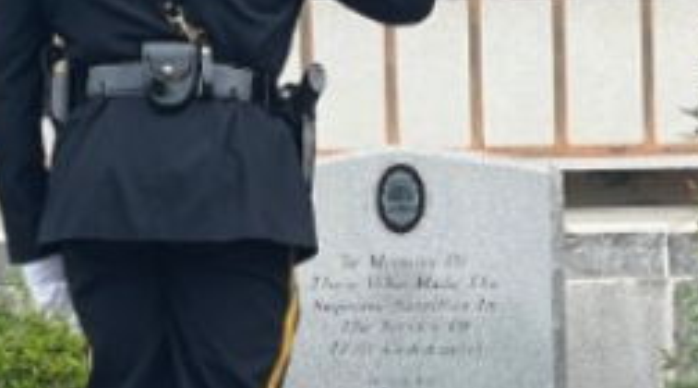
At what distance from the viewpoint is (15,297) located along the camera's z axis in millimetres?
6462

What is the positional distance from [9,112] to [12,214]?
0.20 meters

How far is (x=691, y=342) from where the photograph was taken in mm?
5982

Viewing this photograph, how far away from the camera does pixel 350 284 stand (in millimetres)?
6093

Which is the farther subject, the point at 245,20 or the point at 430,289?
the point at 430,289

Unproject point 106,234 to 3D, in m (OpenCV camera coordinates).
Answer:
(-0.41, 0.07, 4.48)

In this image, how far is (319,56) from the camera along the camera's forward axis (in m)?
7.98

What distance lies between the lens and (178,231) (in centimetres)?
444

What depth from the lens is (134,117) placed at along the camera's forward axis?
451cm

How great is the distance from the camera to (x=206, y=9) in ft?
14.7

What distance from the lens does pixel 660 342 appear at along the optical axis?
6.25 m

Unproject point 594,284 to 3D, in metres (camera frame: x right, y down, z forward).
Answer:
(0.58, 0.21, 6.26)

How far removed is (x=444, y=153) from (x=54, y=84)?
1580 mm

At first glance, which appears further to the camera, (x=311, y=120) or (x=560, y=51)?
(x=560, y=51)

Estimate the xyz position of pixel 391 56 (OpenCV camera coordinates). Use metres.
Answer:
(0.11, -0.35, 6.72)

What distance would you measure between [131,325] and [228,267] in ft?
0.67

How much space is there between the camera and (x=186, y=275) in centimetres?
456

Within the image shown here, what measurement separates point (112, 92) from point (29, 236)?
0.37 m

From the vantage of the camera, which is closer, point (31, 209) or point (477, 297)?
point (31, 209)

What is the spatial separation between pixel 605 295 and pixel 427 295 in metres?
0.48

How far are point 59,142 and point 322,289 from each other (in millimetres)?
1576
